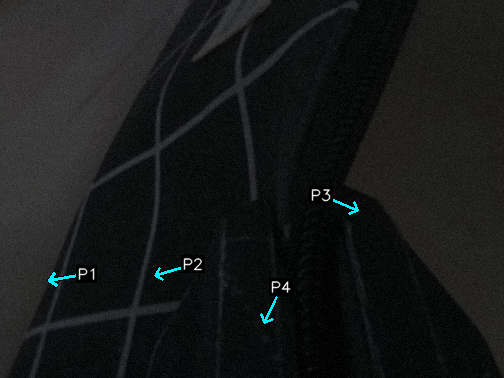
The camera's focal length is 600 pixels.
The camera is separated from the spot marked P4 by 0.063 metres.
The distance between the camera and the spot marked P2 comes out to 0.124 metres.
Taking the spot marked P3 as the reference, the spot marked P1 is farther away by 0.082 metres.
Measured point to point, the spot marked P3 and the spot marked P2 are 0.060 metres apart.
